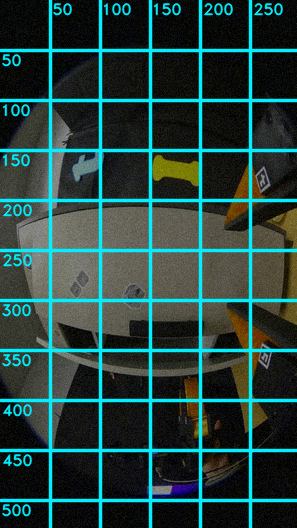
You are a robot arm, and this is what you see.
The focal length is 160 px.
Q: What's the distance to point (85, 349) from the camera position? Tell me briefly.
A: Looks like 18.7 inches.
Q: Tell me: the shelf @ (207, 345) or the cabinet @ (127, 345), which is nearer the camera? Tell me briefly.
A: The shelf, I think.
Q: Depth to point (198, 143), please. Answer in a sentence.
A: The depth is 25.2 inches.
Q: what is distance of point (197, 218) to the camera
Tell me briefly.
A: 9.1 inches from the camera.
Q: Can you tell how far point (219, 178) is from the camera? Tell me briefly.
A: About 27.9 inches from the camera.
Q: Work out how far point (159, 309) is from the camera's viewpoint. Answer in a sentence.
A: I'd say 9.7 inches.
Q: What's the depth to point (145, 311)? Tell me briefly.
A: About 9.7 inches from the camera.
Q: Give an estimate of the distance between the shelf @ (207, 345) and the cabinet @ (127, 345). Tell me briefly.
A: Estimated: 13.4 inches.
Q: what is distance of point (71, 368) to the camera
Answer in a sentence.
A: It's about 41.8 inches away.
